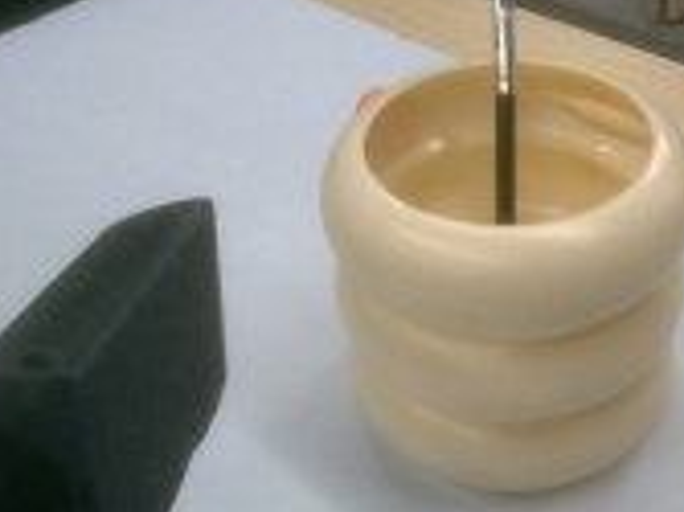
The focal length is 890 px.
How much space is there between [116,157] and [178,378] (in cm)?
35.6

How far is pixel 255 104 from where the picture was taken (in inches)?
17.80

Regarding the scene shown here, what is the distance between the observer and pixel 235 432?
11.80 inches

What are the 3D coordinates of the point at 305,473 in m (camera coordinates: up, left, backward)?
(-0.067, 0.010, -0.285)

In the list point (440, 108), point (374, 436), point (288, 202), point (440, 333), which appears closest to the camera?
point (440, 333)

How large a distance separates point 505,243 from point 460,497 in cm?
9.9

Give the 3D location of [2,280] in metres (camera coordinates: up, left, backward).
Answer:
(-0.009, 0.134, -0.371)

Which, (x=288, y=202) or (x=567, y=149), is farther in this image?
(x=288, y=202)

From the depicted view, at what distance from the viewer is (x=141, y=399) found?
8.1 centimetres

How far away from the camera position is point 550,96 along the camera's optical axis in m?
0.265

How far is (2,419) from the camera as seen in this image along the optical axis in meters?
0.069

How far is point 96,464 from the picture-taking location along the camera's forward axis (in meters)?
0.072

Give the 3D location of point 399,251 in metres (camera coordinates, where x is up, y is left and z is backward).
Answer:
(0.001, -0.014, -0.217)

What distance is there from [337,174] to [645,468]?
0.131 m

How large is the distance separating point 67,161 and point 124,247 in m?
0.358

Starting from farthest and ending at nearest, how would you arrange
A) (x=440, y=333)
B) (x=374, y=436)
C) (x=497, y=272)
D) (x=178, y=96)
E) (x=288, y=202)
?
1. (x=178, y=96)
2. (x=288, y=202)
3. (x=374, y=436)
4. (x=440, y=333)
5. (x=497, y=272)

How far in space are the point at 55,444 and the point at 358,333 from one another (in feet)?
0.625

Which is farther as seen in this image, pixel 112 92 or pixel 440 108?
pixel 112 92

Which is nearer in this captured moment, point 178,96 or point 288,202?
point 288,202

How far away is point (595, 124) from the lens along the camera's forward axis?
10.23 inches

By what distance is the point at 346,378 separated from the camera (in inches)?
12.22

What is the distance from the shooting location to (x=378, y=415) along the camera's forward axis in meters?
0.274

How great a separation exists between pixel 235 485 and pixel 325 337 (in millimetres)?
64
